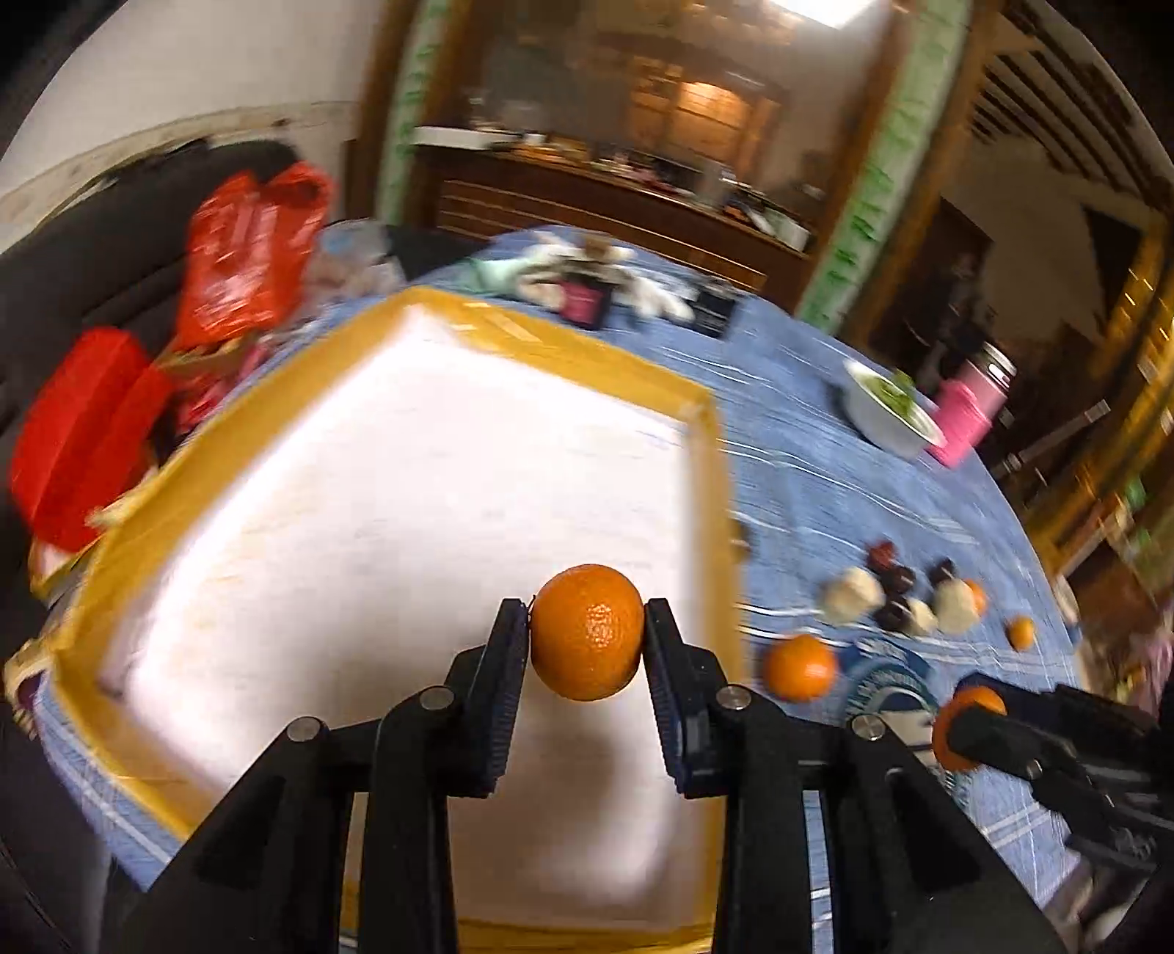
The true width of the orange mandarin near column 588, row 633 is 2.9 cm.
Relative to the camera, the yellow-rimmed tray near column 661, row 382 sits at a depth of 30.3 cm.
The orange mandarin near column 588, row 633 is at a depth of 10.7 cm.
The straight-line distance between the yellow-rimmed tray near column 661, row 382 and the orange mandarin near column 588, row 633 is 23.1 cm.
